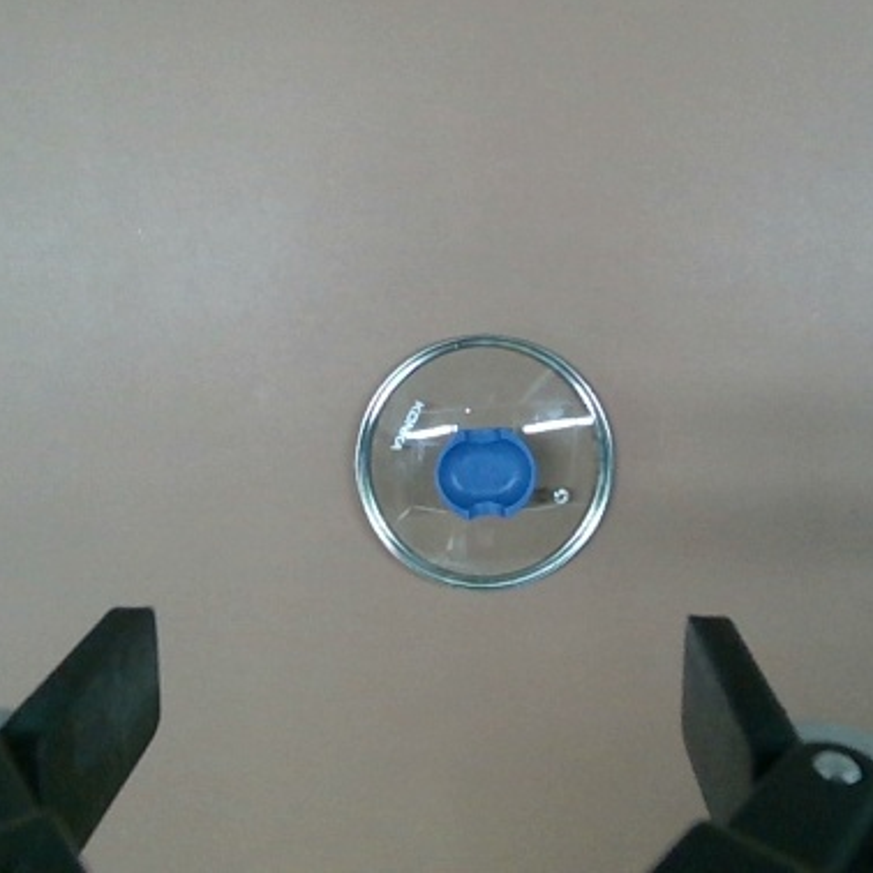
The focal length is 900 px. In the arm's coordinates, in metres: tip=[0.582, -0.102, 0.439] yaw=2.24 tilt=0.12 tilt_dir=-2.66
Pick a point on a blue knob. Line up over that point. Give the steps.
Blue knob: pixel (483, 469)
Where the gripper would land: (449, 448)
Error right in the image ≈ 0.021 m
Error up in the image ≈ -0.013 m
Image right, in the arm's axes = (cos(yaw), sin(yaw)) = (cos(2.24), sin(2.24)) = (-0.620, 0.784)
Image up, in the arm's axes = (-sin(yaw), cos(yaw)) = (-0.784, -0.620)
Move = error right × image right + error up × image up = 0.021 × (-0.620, 0.784) + (-0.013) × (-0.784, -0.620) = (-0.003, 0.025) m
New position = tip + move = (0.582, -0.102) + (-0.003, 0.025) = (0.579, -0.077) m
Distance to move = √((-0.003)² + 0.025²) = 0.025 m
Lined up before the move (within 0.02 m)? 0.025 ≥ 0.02, so no
